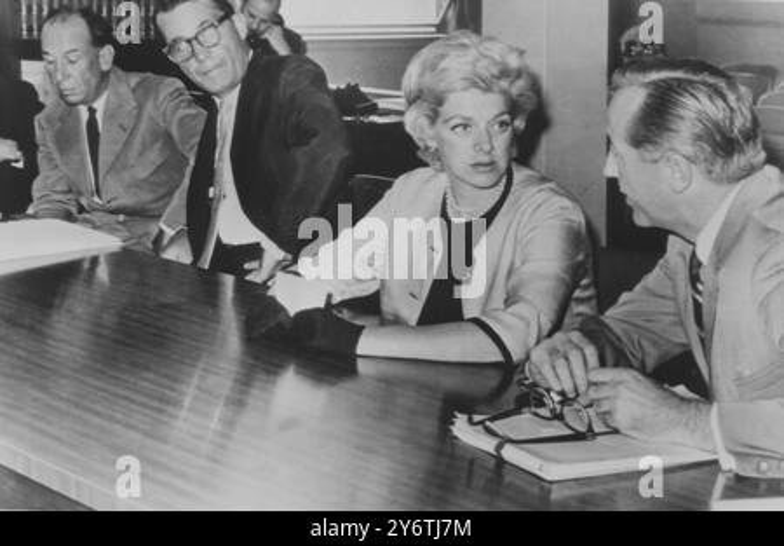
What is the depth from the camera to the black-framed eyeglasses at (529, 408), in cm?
173.9
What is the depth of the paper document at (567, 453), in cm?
158.4
